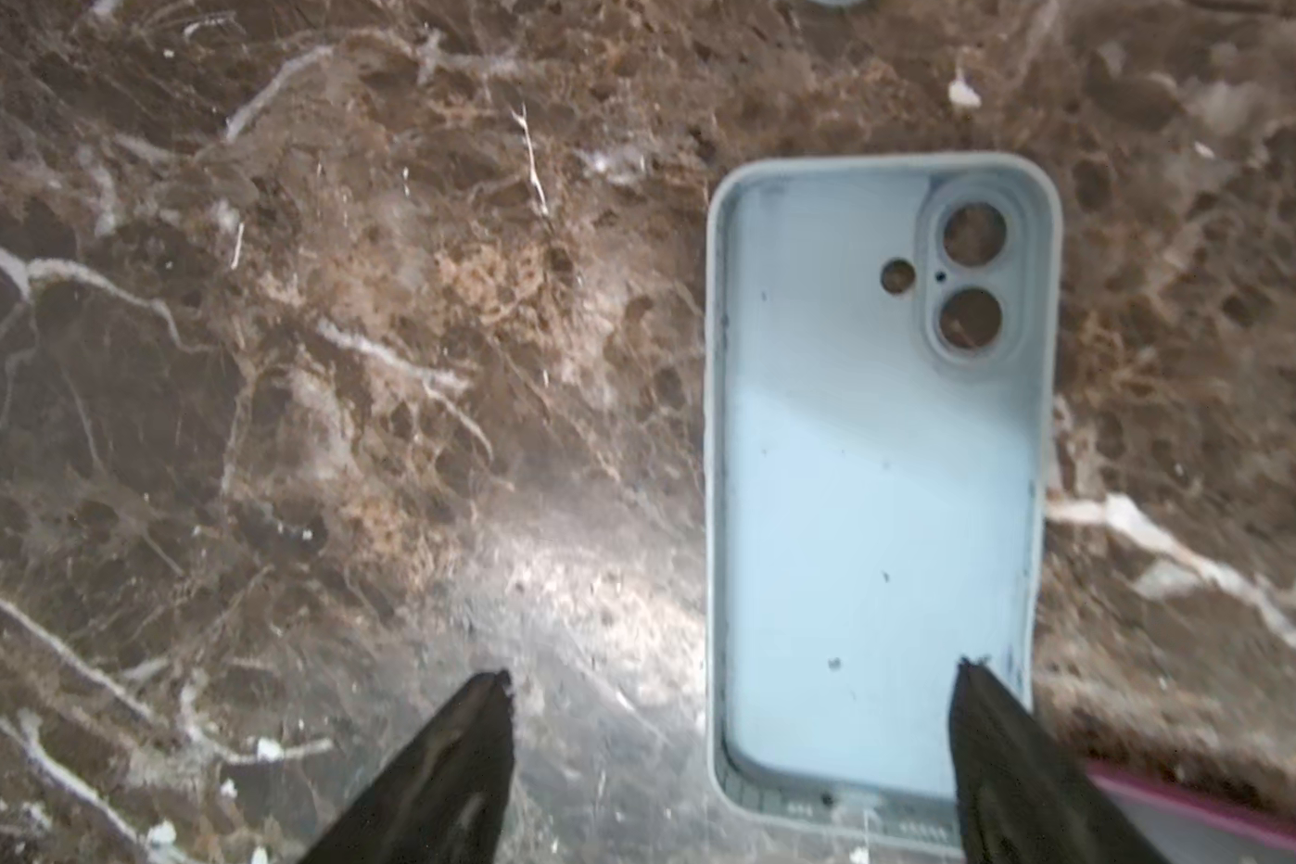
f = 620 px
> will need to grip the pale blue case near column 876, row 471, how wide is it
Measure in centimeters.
7.7 centimeters.
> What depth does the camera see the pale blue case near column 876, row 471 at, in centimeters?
14.8 centimeters.
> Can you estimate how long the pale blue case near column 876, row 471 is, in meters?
0.159 meters.
